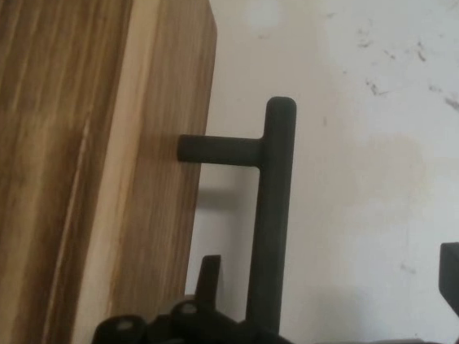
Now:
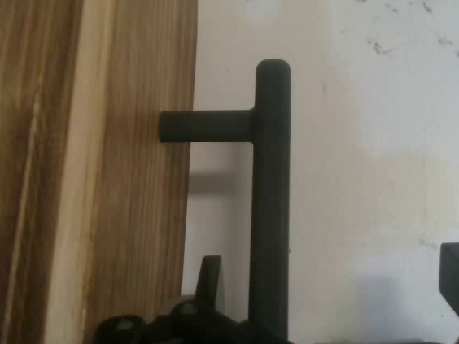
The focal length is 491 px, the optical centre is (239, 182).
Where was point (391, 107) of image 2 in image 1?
[383, 144]
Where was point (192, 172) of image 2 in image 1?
[201, 188]
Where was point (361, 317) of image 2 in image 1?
[344, 330]
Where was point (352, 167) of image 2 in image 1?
[345, 195]
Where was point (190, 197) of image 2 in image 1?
[197, 210]
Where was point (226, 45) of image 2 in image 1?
[239, 76]
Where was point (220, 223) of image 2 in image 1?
[223, 236]
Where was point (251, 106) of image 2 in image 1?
[260, 136]
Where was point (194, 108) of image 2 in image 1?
[208, 132]
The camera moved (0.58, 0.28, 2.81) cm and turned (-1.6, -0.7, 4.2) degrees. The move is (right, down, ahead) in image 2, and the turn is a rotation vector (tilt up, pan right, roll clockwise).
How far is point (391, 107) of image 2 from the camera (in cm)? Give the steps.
Same point in image 1: (383, 144)
Lens distortion: small
Without the rotation = (383, 144) rotated by (1.6, 0.7, -4.2) degrees = (386, 119)
Disparity in y = 119 − 107 = 12 px
Pixels from centre = 119 − 182 = -63 px
Depth = (focal length × move down − pixels from centre × move ahead) ÷ disparity = (491 × 0.28 − (-63) × 2.81) ÷ 12 = (137.48 − (-177.03)) ÷ 12 = 314.51 ÷ 12 = 26.2 cm
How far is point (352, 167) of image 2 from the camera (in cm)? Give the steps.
Same point in image 1: (345, 195)
Lens distortion: small
Without the rotation = (345, 195) rotated by (1.6, 0.7, -4.2) degrees = (351, 173)
Disparity in y = 173 − 167 = 6 px, too small to triangulate
Depth ≈ 26.0 cm
